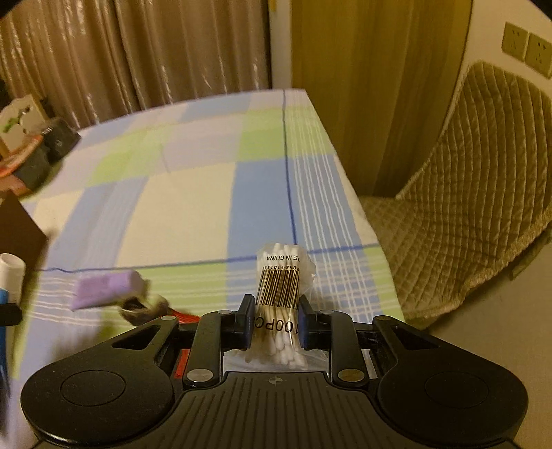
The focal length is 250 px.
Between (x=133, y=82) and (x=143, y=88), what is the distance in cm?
8.4

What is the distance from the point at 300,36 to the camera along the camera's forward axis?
46.0 centimetres

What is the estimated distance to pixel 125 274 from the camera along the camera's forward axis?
0.770ft

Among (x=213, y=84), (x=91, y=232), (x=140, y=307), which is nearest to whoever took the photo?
(x=140, y=307)

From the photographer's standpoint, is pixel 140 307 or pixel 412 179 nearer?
pixel 140 307

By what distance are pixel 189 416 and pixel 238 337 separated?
5.0 cm

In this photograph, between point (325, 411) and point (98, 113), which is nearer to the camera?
point (325, 411)

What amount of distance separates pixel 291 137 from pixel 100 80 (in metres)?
1.498

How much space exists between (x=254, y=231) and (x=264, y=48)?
50.13 inches

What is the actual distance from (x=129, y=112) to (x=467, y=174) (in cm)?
173.2

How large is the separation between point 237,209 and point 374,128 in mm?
578

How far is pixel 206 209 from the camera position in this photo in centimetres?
31.7

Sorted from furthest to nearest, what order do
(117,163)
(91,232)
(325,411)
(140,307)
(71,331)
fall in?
(117,163) > (91,232) > (71,331) > (140,307) > (325,411)

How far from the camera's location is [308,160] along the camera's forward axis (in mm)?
361

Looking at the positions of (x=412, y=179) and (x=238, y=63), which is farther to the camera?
(x=238, y=63)

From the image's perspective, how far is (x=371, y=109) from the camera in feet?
2.048

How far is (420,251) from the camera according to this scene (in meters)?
0.618

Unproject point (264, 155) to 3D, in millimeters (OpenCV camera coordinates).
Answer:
(-15, -125, 373)

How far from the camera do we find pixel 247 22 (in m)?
0.966

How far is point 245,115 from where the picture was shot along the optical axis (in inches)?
17.89

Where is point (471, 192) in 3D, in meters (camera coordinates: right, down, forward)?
(0.498, -0.117, 0.506)

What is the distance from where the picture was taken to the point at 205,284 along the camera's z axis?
25.6cm

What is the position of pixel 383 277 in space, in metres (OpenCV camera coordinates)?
(0.112, 0.040, 0.246)
